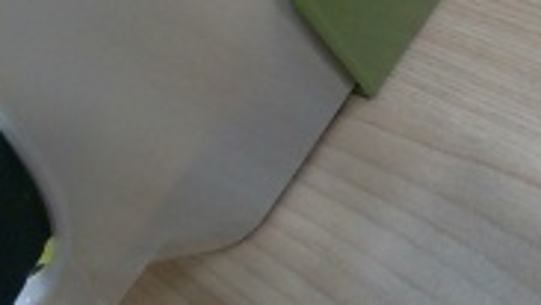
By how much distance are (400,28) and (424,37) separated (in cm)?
2.0

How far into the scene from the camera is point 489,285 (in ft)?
0.495

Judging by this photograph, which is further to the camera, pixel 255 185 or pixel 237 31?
pixel 255 185

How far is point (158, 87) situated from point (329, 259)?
8.3cm

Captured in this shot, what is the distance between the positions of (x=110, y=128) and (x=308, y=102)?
0.076 meters

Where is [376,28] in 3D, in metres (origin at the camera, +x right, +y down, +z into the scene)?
(0.027, -0.032, 0.161)

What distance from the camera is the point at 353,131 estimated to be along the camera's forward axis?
0.178m

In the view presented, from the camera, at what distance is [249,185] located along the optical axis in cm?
14.9

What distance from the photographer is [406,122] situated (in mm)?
177

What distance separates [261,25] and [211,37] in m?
0.022

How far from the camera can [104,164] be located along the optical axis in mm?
88

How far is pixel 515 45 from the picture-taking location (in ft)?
0.614

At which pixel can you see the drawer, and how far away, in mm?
[143, 25], 81 mm

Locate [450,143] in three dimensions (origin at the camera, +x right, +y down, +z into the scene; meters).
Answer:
(0.047, -0.003, 0.172)

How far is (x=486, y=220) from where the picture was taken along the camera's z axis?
159 mm

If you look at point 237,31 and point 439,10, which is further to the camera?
point 439,10

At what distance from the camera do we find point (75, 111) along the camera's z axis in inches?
3.08

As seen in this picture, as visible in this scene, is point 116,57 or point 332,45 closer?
point 116,57
